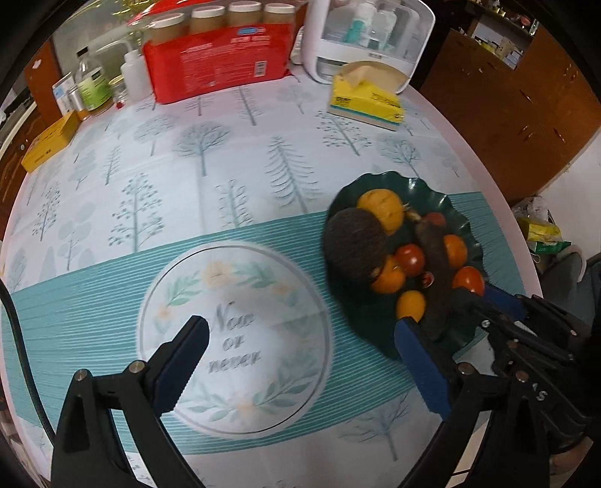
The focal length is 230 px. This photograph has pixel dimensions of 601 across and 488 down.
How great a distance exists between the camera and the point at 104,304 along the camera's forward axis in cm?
18.8

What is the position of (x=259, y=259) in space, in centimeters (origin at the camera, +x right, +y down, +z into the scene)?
(-4.1, 0.5, 23.6)

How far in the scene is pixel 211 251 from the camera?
233 mm

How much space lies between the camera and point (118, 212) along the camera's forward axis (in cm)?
23.2

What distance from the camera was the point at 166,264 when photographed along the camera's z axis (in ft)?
0.72

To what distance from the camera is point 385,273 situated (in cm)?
20.9

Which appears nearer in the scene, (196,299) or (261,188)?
(196,299)

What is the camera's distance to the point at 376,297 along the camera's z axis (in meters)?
0.23

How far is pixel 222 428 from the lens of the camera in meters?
0.16

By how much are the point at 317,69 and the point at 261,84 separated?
0.12 metres

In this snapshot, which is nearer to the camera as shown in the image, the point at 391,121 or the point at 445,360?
the point at 445,360

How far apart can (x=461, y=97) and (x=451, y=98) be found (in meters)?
0.11

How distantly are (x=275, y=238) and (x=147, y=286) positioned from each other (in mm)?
152

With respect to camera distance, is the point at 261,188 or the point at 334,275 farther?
the point at 261,188

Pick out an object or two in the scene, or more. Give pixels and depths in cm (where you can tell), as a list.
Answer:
- plate (357, 319): 20.2 cm
- yellow box (49, 143)

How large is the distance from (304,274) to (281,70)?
17.21 inches

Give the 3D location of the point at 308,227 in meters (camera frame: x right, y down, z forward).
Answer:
(0.011, -0.030, 0.259)

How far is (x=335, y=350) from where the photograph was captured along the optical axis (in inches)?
8.29
